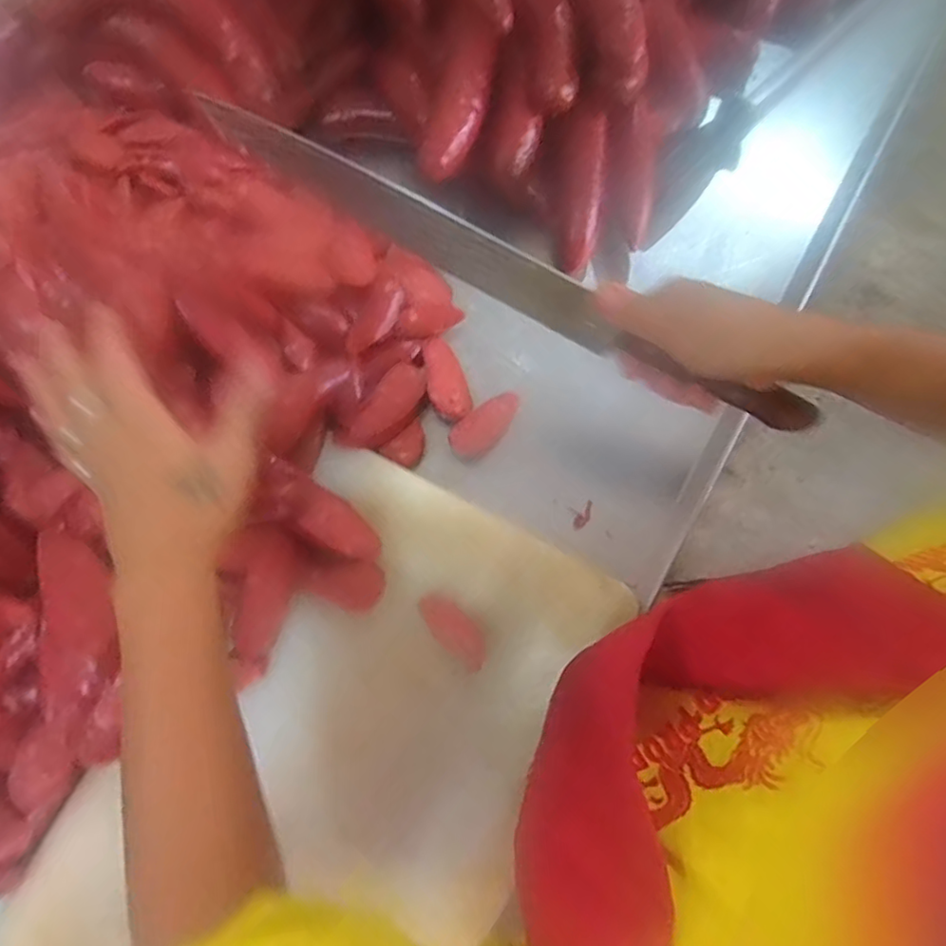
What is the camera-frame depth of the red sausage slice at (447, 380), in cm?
50.9
